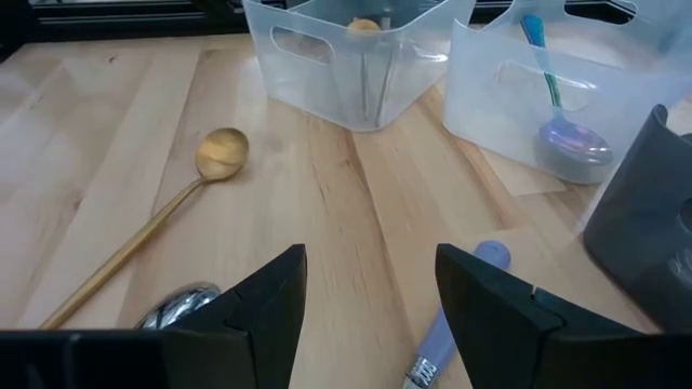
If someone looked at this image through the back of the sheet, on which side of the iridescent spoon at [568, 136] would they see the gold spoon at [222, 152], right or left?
right
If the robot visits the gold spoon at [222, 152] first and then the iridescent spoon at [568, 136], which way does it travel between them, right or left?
right
